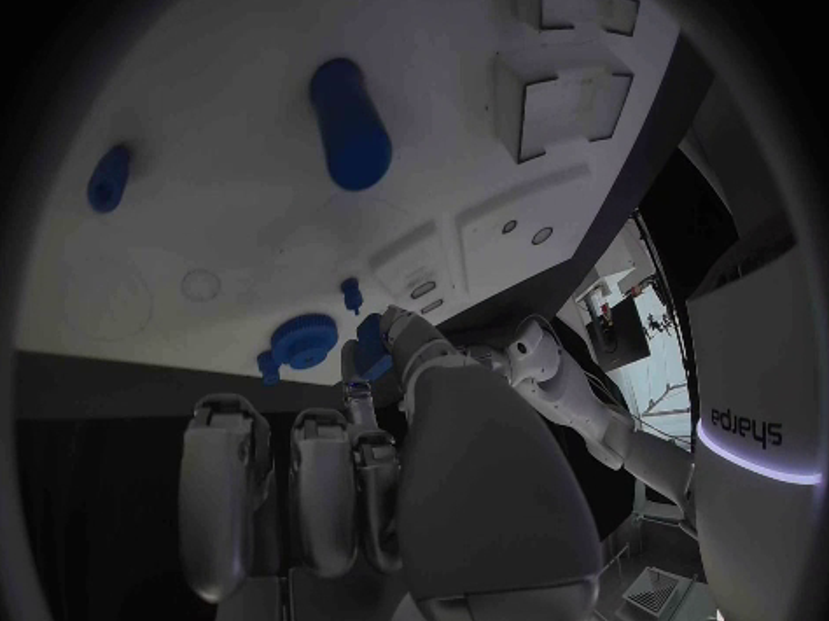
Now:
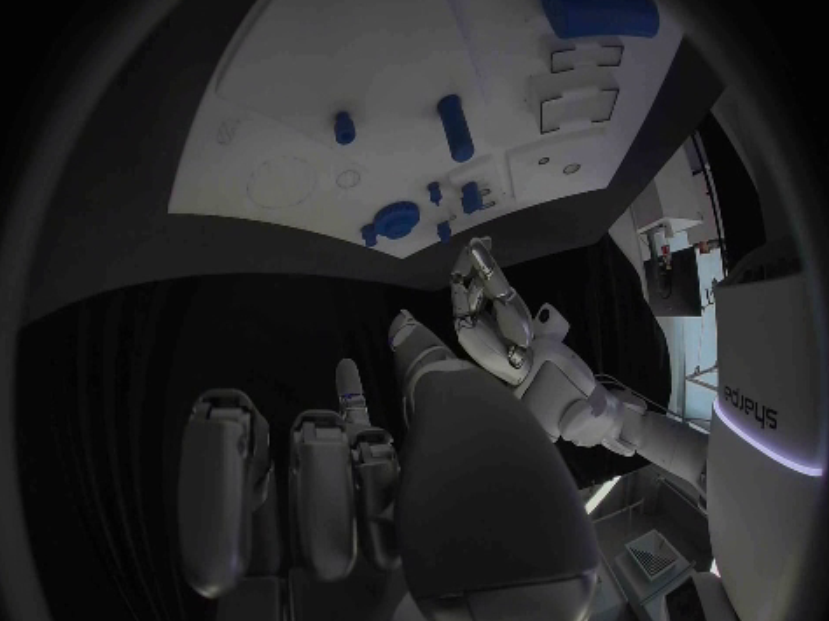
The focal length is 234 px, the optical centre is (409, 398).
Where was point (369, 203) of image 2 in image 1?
[256, 321]
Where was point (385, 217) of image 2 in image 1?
[285, 339]
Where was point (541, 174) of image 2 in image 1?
[503, 248]
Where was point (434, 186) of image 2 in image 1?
[351, 284]
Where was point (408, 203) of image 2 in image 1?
[317, 316]
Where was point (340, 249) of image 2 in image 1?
[239, 384]
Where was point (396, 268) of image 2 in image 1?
[326, 396]
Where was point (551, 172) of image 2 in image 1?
[517, 244]
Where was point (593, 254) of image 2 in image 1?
hidden
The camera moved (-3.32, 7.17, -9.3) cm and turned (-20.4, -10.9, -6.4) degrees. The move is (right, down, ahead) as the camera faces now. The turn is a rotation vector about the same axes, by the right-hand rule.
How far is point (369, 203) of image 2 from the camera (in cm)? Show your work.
Same point in image 1: (256, 321)
Lens distortion: too large to triangulate
Estimated depth ≈ 23.2 cm
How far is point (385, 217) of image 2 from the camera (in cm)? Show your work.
Same point in image 1: (285, 339)
Lens distortion: too large to triangulate
Estimated depth ≈ 25.4 cm
